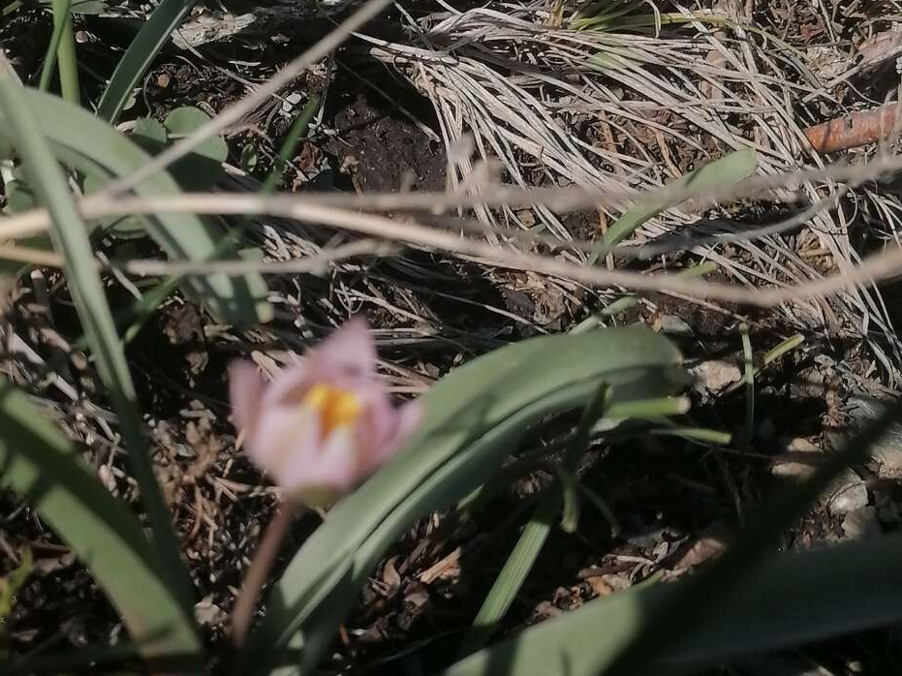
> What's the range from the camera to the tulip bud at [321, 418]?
approx. 310 mm
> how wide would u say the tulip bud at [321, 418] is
approx. 27 mm
